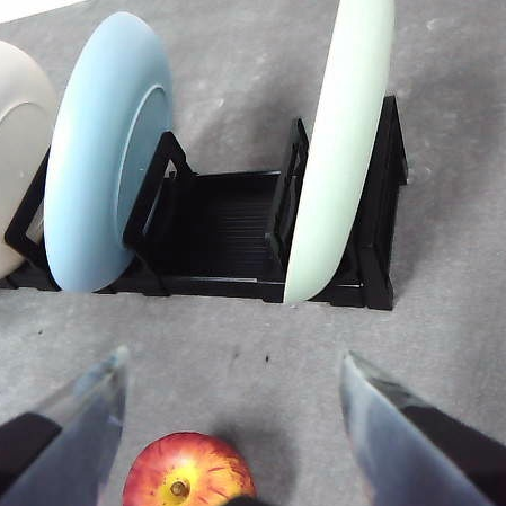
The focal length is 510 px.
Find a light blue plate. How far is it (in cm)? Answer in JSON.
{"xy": [115, 114], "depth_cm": 29.3}
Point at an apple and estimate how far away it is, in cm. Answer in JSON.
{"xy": [185, 475], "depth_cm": 27.5}
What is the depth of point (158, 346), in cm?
39.9
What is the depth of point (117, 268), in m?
0.381
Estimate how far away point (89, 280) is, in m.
0.351
